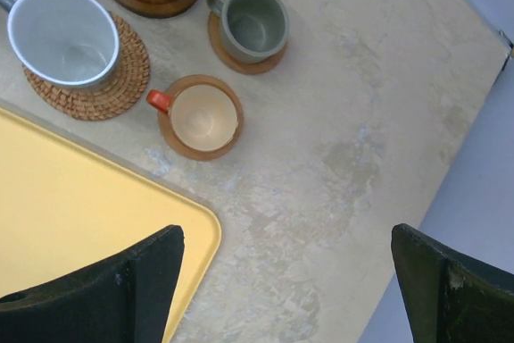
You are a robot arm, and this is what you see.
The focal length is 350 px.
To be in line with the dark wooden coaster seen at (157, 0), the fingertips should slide 5.1 inches left.
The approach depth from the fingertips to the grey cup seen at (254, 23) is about 11.8 inches.
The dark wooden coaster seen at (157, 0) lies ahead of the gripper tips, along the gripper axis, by 11.2 inches.
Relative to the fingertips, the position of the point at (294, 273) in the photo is lower.
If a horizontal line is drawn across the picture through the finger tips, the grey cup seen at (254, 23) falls above it.
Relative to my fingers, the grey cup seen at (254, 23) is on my left.
